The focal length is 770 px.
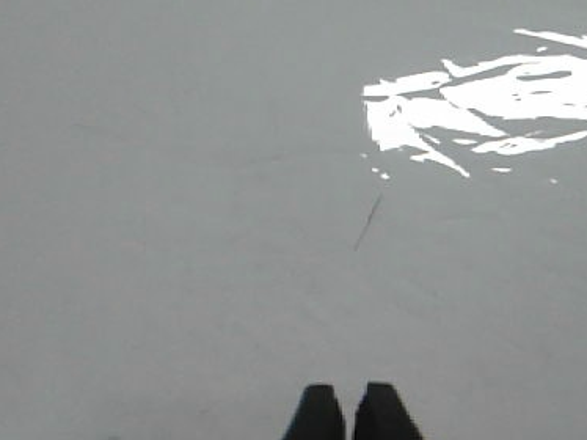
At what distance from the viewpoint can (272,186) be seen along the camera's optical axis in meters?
0.21

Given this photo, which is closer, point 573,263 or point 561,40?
point 573,263

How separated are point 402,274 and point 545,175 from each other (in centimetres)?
4.8

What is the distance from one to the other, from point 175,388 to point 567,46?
0.475 ft

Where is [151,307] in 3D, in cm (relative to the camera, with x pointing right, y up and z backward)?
(-3.7, -2.3, -20.6)

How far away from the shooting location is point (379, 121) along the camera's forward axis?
0.22m

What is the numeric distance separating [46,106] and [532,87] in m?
0.14

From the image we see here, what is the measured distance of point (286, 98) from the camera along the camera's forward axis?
22.4 cm

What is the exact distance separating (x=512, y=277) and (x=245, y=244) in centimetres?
7.1

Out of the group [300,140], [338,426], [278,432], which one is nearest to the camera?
[338,426]

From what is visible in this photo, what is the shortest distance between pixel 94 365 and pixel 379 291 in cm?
7.5

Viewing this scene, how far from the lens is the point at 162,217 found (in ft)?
0.70

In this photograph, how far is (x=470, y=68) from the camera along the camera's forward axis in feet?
0.73

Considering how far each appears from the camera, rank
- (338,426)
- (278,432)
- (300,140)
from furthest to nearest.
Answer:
(300,140), (278,432), (338,426)

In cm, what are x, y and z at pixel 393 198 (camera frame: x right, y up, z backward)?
(2.7, 0.6, -20.9)

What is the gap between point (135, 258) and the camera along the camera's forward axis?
0.694 ft

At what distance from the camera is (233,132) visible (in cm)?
22.2

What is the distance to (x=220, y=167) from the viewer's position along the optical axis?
21.8cm

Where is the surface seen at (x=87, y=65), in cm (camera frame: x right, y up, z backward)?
(-6.1, 4.6, -23.5)

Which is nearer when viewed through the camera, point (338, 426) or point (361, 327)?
point (338, 426)

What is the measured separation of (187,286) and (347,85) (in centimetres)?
7.3

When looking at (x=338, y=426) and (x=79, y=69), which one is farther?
(x=79, y=69)

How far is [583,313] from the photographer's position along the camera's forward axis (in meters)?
0.19
